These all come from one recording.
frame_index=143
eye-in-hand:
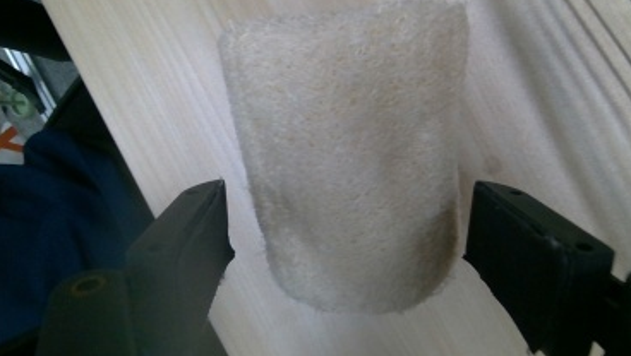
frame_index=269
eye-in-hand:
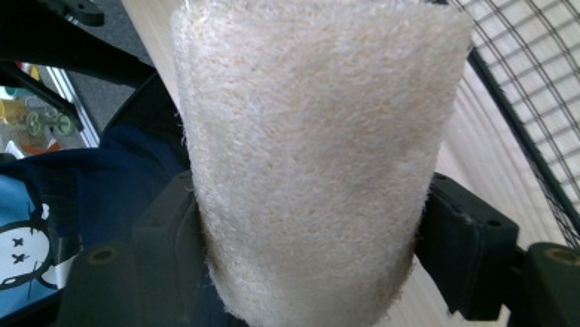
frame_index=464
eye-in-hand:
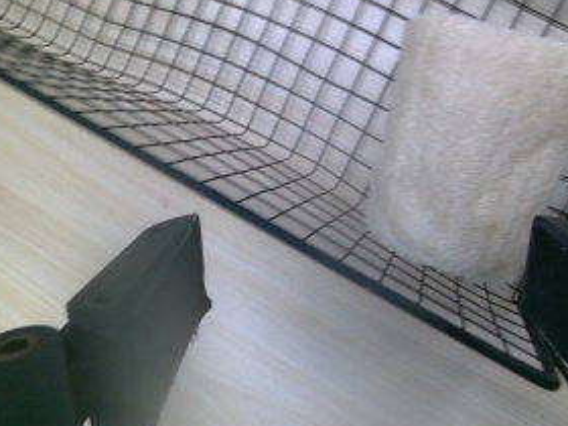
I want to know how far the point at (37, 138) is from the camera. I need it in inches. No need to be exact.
11
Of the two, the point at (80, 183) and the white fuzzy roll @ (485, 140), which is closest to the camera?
white fuzzy roll @ (485, 140)
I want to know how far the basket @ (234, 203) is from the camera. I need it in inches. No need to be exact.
5
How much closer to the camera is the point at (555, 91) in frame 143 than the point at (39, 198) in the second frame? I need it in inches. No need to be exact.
9
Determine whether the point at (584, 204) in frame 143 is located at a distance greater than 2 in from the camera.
yes
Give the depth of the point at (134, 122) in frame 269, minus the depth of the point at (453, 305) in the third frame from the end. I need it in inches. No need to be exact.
14
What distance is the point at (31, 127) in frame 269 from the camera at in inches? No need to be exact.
50
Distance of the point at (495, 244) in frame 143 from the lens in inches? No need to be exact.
3
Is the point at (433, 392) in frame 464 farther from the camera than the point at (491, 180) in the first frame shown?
yes
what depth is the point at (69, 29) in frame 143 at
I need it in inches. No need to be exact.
8
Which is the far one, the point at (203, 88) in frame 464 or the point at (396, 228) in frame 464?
point at (203, 88) in frame 464
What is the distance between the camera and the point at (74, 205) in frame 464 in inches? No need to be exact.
10
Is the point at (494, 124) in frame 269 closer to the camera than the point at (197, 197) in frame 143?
no
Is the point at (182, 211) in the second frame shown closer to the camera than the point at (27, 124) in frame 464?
yes
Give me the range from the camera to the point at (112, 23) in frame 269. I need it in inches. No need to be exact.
46
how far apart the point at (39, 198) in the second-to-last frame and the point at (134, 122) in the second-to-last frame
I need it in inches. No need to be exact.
7
